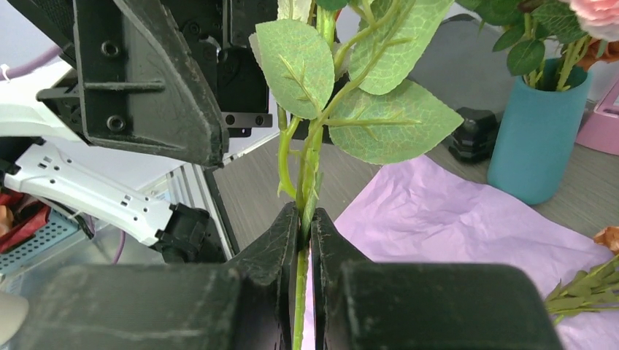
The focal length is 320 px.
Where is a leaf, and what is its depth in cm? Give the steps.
Pixel: (295, 52)
Edge pixels: (290, 20), (305, 117)
Span in pixels = sqrt((305 - 290)**2 + (117 - 20)**2) = 98 px
Physical span ~ 3.3 cm
Distance = focal length * physical span / span in pixels = 320 * 3.3 / 98 = 10.8 cm
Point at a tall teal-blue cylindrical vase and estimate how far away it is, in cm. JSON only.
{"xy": [542, 116], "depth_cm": 37.5}
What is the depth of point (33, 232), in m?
0.702
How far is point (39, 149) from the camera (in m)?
0.402
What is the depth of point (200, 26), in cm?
17.3
